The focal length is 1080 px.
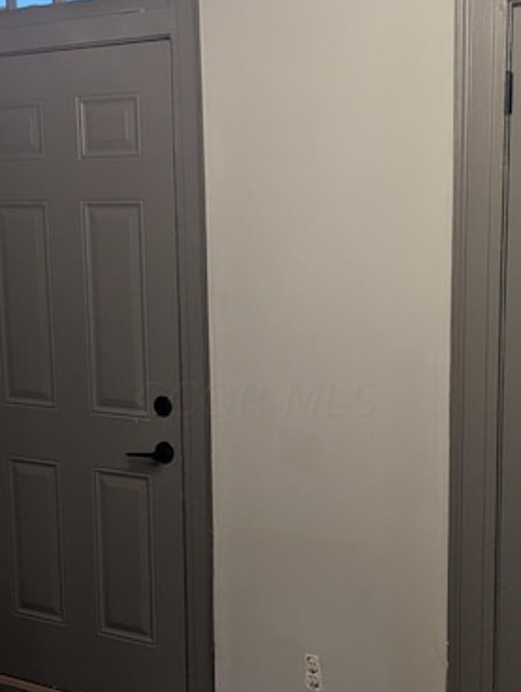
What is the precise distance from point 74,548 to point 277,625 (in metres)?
0.80

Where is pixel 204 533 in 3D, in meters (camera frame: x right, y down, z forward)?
(-0.17, 0.57, 3.22)

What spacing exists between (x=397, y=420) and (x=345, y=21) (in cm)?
104

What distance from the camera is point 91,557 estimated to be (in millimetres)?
3499

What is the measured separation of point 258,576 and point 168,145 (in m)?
1.28

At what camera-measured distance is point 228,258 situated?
3.07 metres

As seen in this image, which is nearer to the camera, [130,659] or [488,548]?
[488,548]

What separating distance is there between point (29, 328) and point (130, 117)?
782 millimetres

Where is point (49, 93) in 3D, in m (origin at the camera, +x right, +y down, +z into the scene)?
(-0.65, -0.78, 3.36)

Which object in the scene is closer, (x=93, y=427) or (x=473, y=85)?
(x=473, y=85)

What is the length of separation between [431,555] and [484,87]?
120 centimetres

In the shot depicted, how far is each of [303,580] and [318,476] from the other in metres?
0.31

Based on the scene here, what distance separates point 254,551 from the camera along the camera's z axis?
10.3 feet

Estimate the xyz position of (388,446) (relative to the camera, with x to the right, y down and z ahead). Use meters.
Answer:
(0.34, 0.27, 2.87)

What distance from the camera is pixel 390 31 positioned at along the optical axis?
108 inches

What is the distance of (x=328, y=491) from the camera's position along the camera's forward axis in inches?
117

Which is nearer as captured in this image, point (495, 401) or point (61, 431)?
point (495, 401)

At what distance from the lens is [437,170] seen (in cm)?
272

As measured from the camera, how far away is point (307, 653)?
306cm

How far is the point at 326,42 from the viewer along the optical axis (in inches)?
112

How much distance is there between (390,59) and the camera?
9.03 ft
